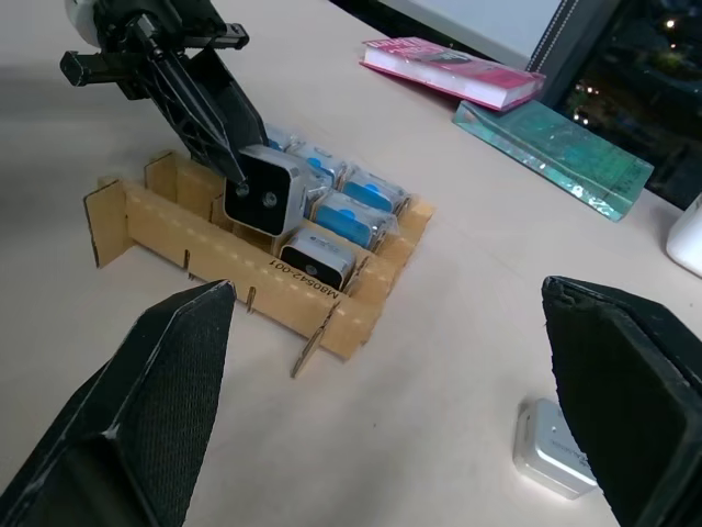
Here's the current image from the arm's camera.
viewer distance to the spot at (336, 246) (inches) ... 11
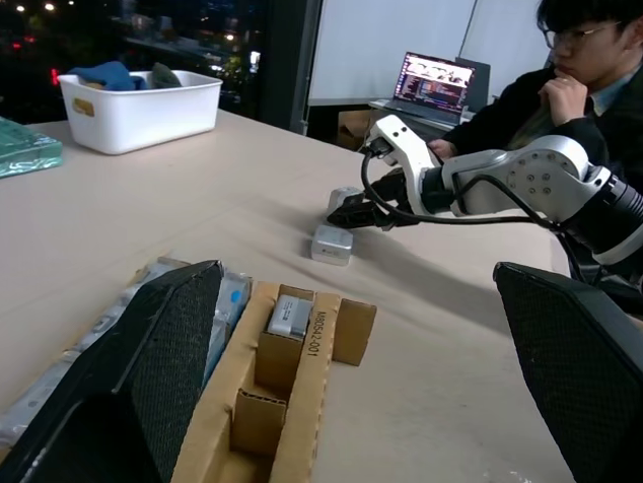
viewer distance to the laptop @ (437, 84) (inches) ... 60
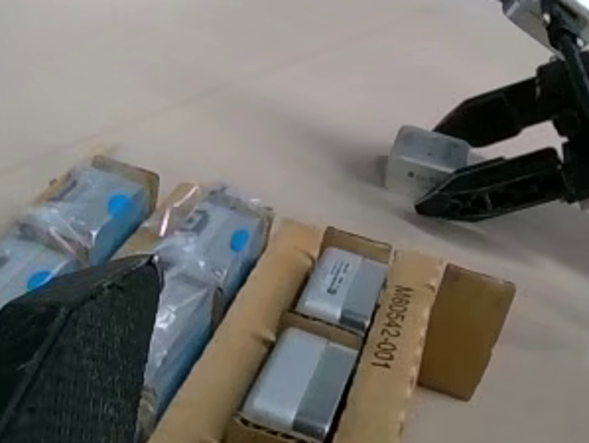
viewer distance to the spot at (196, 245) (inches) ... 9
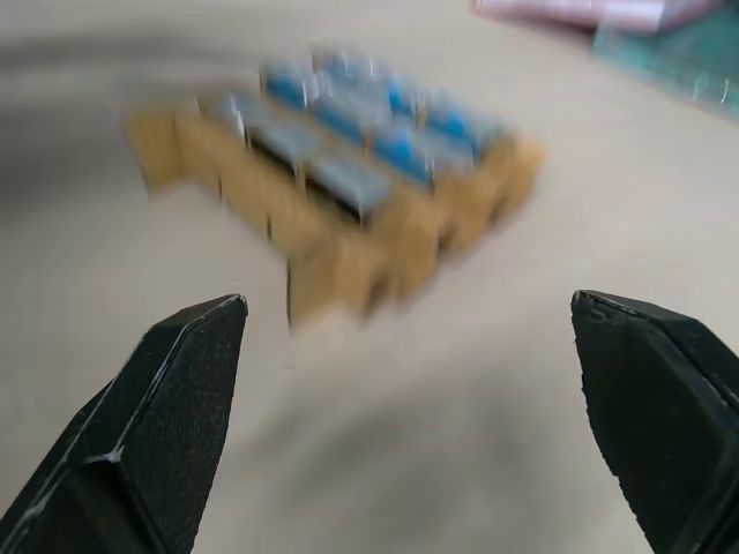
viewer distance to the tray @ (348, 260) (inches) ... 8
